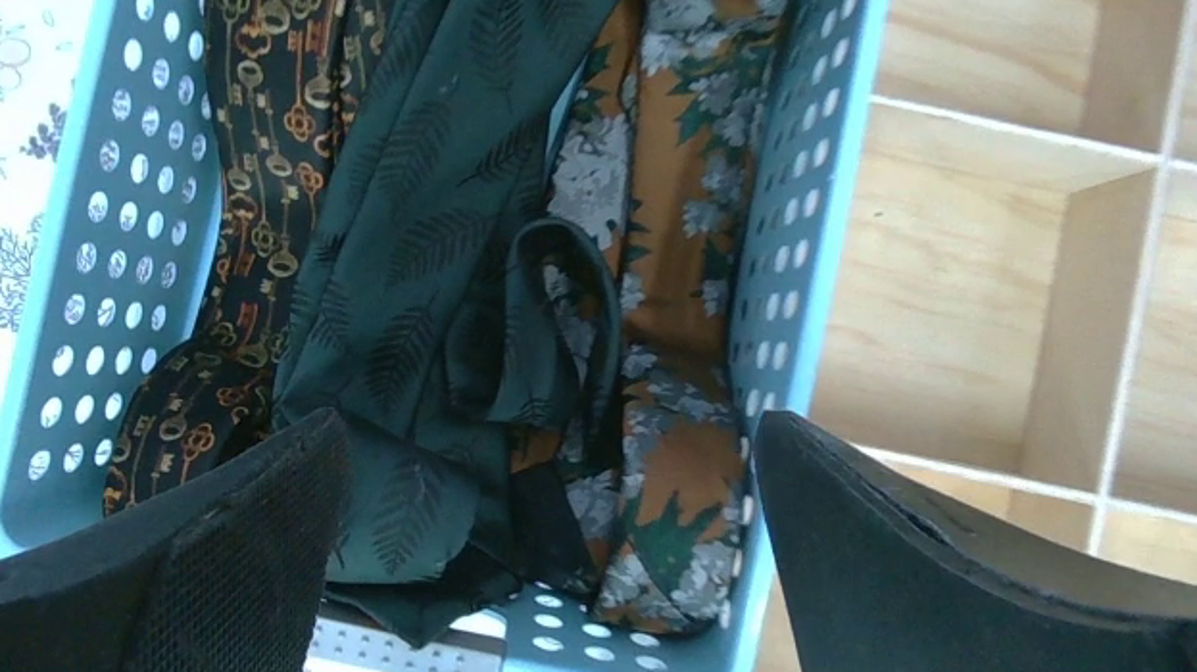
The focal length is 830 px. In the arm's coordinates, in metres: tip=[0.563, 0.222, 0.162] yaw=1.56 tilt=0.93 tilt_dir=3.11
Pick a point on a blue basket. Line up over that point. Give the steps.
Blue basket: at (133, 212)
Where the gripper would land: (551, 400)
Error right in the image ≈ -0.126 m
Error up in the image ≈ 0.059 m
Image right, in the arm's axes = (cos(yaw), sin(yaw)) = (cos(1.56), sin(1.56)) = (0.011, 1.000)
Image up, in the arm's axes = (-sin(yaw), cos(yaw)) = (-1.000, 0.011)
Move = error right × image right + error up × image up = -0.126 × (0.011, 1.000) + 0.059 × (-1.000, 0.011) = (-0.060, -0.125) m
Goal = tip + move = (0.563, 0.222) + (-0.060, -0.125) = (0.503, 0.097) m
Length of the move = √((-0.060)² + (-0.125)²) = 0.139 m
Lined up before the move (within 0.02 m)? 0.139 ≥ 0.02, so no
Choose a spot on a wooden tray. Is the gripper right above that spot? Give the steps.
Wooden tray: at (1096, 352)
Where the gripper would land: (551, 400)
Error right in the image ≈ 0.181 m
Error up in the image ≈ 0.013 m
Image right, in the arm's axes = (cos(yaw), sin(yaw)) = (cos(1.56), sin(1.56)) = (0.011, 1.000)
Image up, in the arm's axes = (-sin(yaw), cos(yaw)) = (-1.000, 0.011)
Move = error right × image right + error up × image up = 0.181 × (0.011, 1.000) + 0.013 × (-1.000, 0.011) = (-0.011, 0.181) m
Goal = tip + move = (0.563, 0.222) + (-0.011, 0.181) = (0.552, 0.403) m
Length of the move = √((-0.011)² + 0.181²) = 0.181 m
Lined up (within 0.02 m)? 0.181 ≥ 0.02, so no
